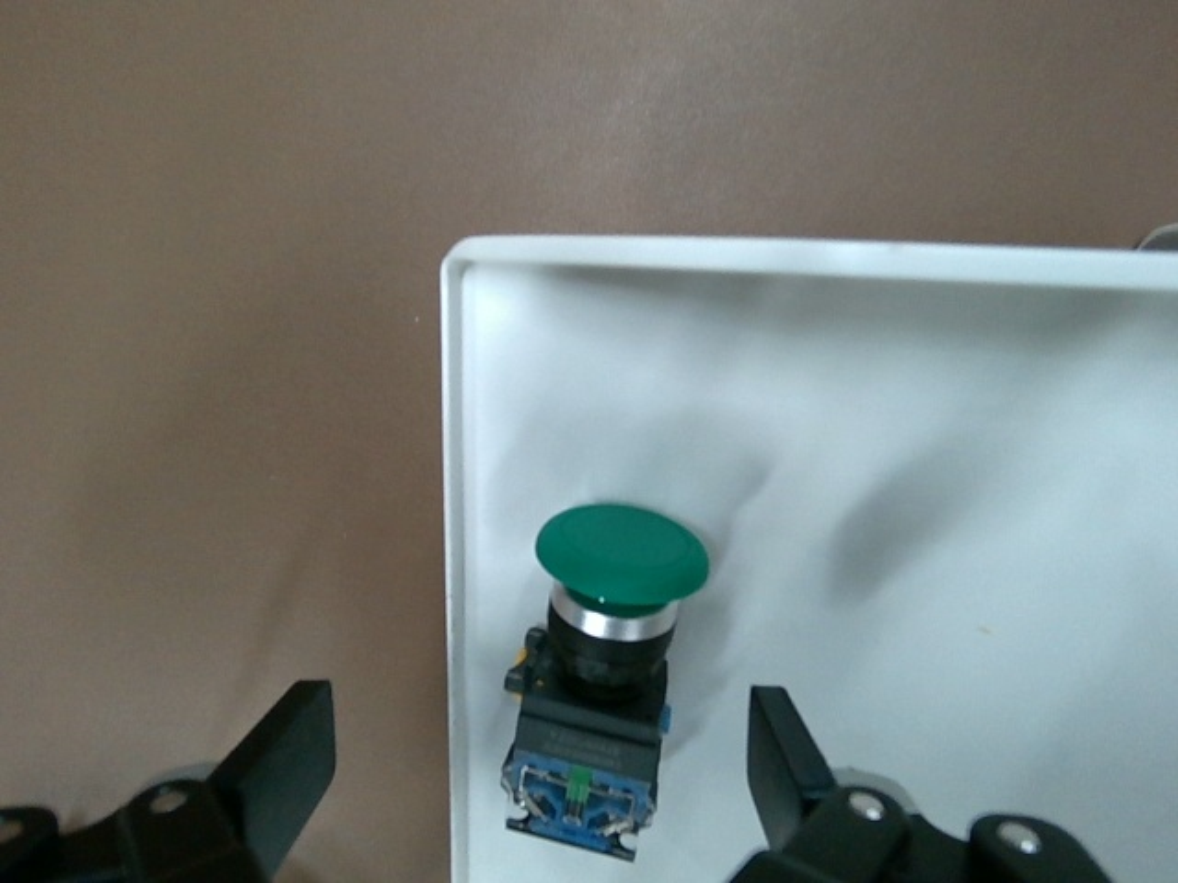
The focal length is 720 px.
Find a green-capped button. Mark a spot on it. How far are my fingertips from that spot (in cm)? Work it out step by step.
Where the fingertips would meet: pixel (546, 703), depth ≈ 16.4 cm
Green-capped button: pixel (619, 556), depth ≈ 19.5 cm
Ahead = object depth - fingertip depth = 19.5 - 16.4 = 3.1 cm
Right of the fingertips ≈ 1.8 cm
Down from the fingertips ≈ -2.9 cm
Straight-line distance = √(ahead² + right² + down²) = √(3.1² + 1.8² + (-2.9)²) = 4.6 cm
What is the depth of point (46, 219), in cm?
25.7
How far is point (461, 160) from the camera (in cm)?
23.4
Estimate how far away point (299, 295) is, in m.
0.252
